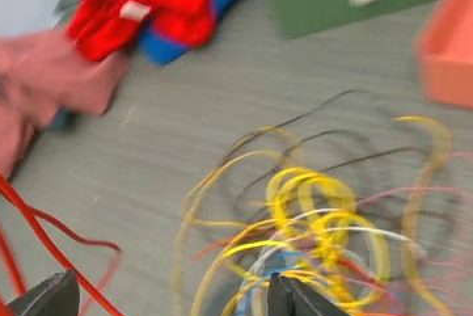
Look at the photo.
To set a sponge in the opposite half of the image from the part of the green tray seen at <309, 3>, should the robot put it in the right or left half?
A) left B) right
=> A)
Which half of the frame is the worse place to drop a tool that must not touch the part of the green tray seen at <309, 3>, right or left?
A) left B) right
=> B)
